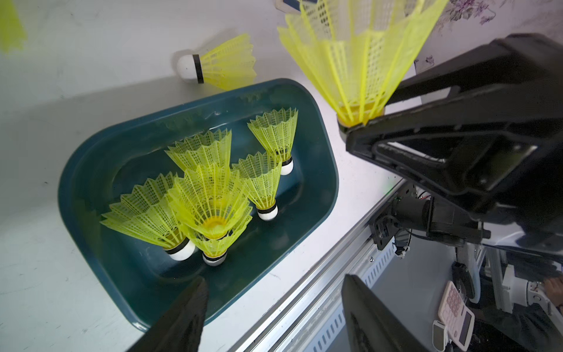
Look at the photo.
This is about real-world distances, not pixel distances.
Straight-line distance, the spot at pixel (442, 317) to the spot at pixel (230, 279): 69.8 centimetres.
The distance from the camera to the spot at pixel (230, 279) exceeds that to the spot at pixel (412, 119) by 9.8 centimetres.
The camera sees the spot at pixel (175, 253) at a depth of 18.7 centimetres.
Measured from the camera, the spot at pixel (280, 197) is 28.2 centimetres away.
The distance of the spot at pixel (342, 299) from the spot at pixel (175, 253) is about 15.8 centimetres.
